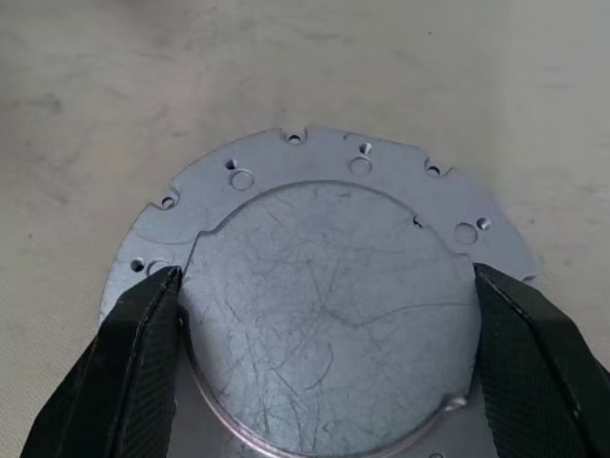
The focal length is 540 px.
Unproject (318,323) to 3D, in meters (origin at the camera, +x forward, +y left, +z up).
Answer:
(0.097, -0.002, -0.017)

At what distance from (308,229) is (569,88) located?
10.8 centimetres

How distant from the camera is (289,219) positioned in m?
0.106

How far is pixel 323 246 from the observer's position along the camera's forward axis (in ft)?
0.340

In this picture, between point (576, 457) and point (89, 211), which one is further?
point (89, 211)

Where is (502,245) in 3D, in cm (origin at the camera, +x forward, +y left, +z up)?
(11.1, -3.9, -0.3)

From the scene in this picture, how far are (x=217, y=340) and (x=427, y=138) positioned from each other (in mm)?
91

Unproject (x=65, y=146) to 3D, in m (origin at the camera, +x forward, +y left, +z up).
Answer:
(0.154, 0.071, 0.024)

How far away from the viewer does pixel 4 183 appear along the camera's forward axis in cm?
14.8

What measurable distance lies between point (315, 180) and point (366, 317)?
2.9 centimetres

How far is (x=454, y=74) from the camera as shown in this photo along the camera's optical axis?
168 mm

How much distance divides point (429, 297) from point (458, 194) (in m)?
0.025

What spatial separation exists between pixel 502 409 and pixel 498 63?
115mm

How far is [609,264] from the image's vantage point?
0.466 ft

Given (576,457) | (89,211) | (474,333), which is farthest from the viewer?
(89,211)

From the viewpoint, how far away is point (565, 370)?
76 mm

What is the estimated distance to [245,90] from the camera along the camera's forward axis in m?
0.165

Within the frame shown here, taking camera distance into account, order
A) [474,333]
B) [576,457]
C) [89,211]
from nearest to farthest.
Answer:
[576,457]
[474,333]
[89,211]

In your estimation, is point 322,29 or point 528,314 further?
point 322,29

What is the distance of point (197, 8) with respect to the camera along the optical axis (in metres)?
0.179

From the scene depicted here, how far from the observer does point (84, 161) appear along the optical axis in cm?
15.2
